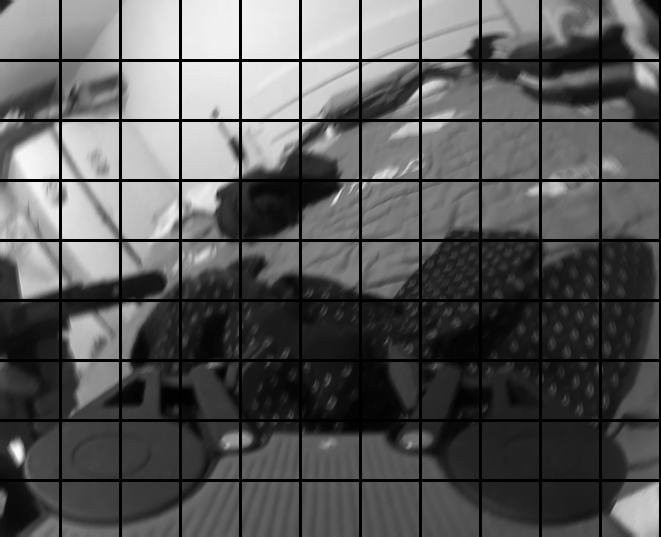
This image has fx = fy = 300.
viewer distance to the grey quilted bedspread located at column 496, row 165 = 0.4 meters
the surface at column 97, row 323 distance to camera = 1.9 meters
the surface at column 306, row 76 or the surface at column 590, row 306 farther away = The surface at column 306, row 76
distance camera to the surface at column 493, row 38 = 1.0 meters
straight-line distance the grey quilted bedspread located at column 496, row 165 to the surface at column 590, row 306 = 0.3 meters
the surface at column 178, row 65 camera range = 1.7 meters
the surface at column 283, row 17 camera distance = 1.4 meters
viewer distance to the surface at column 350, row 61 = 1.4 meters
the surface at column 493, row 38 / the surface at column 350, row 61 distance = 0.8 meters
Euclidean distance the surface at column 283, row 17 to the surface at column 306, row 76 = 0.5 meters
